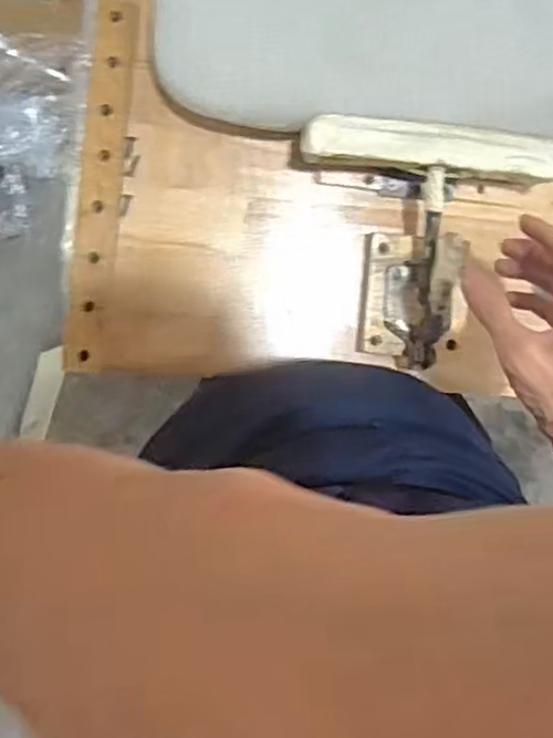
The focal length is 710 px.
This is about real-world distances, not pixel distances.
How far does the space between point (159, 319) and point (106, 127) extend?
0.160m

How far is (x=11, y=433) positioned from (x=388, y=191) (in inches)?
37.72

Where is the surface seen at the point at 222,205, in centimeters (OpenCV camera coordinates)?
(-4.5, -13.9, 59.1)

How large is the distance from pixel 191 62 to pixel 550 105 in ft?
0.932

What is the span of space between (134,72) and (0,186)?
29.36 inches

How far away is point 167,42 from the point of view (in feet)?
1.707

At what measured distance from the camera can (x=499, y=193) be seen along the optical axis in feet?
1.945

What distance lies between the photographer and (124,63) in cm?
55.6

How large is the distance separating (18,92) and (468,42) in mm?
874

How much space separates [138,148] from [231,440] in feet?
0.857

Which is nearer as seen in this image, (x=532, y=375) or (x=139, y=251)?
(x=532, y=375)

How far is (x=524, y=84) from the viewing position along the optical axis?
0.531 m

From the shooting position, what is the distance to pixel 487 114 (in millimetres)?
534

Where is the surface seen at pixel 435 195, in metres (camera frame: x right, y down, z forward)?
(0.124, -0.137, 0.541)

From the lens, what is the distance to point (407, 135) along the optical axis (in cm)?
51.6

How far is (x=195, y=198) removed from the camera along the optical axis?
58.2 centimetres

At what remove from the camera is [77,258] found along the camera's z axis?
56.3 centimetres

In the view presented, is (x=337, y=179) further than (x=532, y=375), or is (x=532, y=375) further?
(x=337, y=179)

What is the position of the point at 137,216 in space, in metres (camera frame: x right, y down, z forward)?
(-0.113, -0.126, 0.578)

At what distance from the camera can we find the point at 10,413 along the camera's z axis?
1.328 meters
